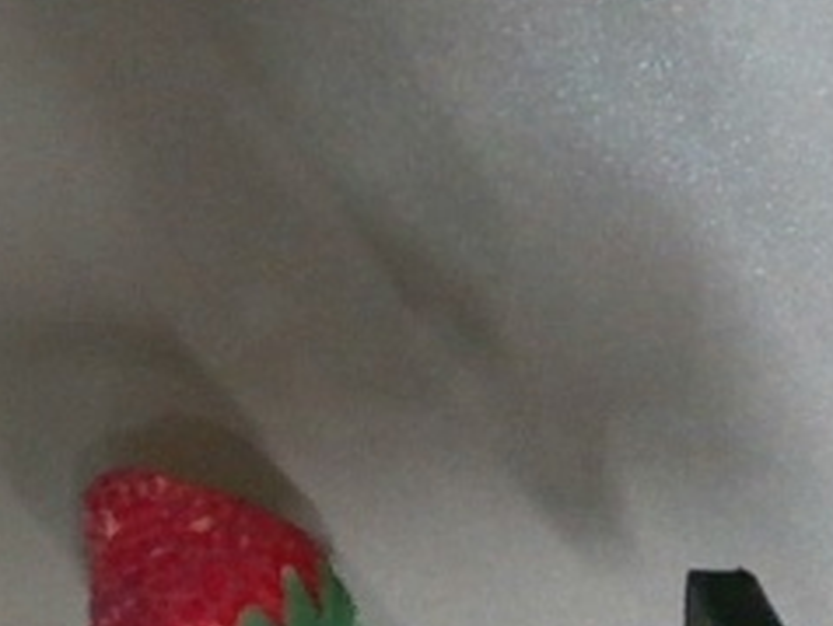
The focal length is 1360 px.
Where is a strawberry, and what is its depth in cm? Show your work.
Location: (222, 617)
Endpoints: (92, 619), (355, 619)
Size in pixels = 355 - 92 = 263 px
Physical size ≈ 3.1 cm
Distance from the camera = focal length × physical size / size in pixels = 1360 × 3.1 / 263 = 16.0 cm
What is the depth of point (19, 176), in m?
0.16
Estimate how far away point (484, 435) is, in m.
0.17
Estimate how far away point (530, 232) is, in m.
0.16
